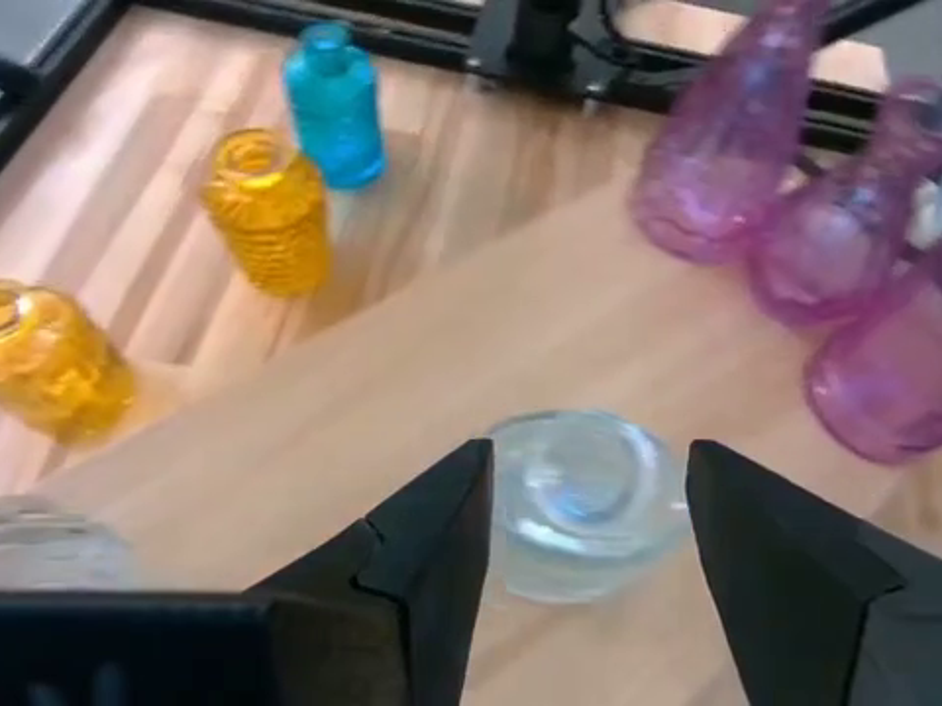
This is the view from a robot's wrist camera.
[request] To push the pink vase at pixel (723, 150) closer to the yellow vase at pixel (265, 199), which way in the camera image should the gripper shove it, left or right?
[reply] left
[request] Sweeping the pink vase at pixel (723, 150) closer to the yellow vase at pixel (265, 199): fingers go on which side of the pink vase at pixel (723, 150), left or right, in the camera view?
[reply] right
